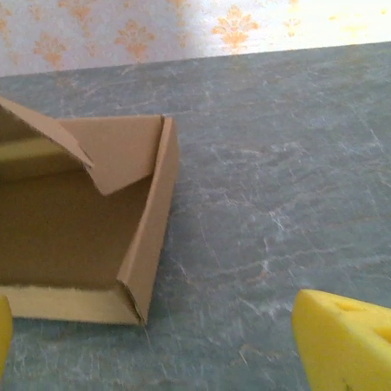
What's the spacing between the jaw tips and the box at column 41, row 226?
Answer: 8.4 inches
